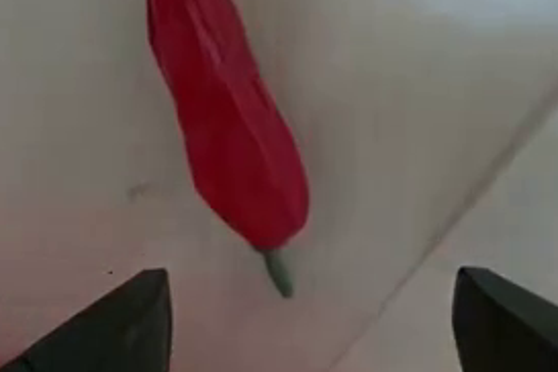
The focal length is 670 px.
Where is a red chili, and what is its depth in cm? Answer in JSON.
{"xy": [217, 93], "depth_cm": 10.2}
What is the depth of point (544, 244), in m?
0.122
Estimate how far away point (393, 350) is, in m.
0.133
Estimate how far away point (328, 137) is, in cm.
11.6
